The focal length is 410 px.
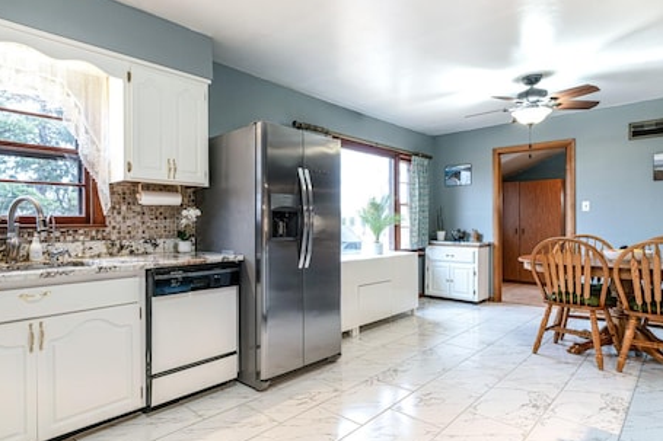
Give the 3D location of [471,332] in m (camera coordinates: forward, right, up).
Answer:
(4.25, 1.37, -1.12)

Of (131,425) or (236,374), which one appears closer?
(131,425)

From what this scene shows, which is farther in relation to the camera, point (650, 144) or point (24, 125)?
point (650, 144)

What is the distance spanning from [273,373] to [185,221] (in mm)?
1252

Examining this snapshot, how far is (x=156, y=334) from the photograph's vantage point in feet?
7.56

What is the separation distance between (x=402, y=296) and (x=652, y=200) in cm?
292

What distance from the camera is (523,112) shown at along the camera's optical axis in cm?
385

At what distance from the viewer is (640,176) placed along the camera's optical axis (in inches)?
195

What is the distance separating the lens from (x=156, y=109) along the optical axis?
2606 mm

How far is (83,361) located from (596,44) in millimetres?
4036

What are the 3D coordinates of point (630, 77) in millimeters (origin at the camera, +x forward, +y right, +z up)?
(4082, 2721, 1313)

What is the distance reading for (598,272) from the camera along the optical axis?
11.0 feet

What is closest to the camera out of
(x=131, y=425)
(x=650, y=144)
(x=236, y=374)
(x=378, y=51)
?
(x=131, y=425)

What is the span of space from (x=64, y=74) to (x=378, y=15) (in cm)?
198

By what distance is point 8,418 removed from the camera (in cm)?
172

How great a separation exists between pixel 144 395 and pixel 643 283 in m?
3.42

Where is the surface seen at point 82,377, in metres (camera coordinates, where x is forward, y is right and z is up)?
(1.99, -1.27, -0.80)

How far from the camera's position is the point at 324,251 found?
10.4ft

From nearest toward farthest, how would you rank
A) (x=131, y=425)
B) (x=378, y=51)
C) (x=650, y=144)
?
(x=131, y=425)
(x=378, y=51)
(x=650, y=144)

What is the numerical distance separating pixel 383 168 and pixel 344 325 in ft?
8.01

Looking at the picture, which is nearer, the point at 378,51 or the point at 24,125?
the point at 24,125

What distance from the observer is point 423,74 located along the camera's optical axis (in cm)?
386

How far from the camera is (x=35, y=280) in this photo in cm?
181
